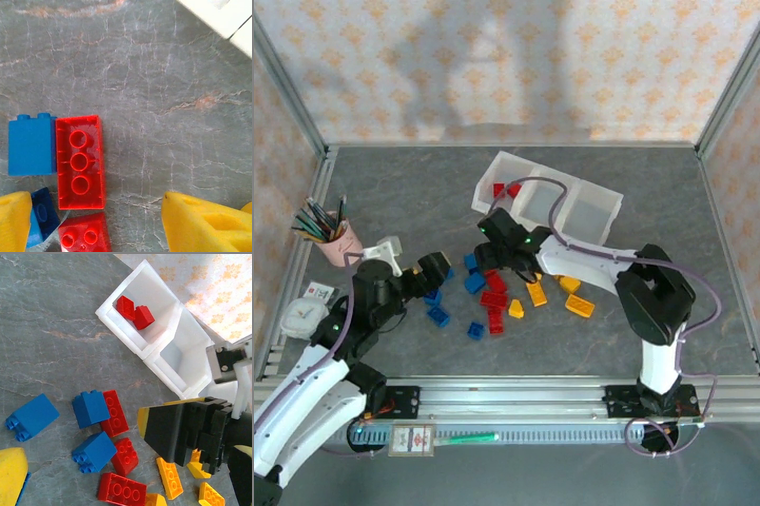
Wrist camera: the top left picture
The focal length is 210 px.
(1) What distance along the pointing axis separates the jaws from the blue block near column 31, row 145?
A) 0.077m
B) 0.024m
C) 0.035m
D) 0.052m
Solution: D
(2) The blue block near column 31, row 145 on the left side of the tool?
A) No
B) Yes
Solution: B
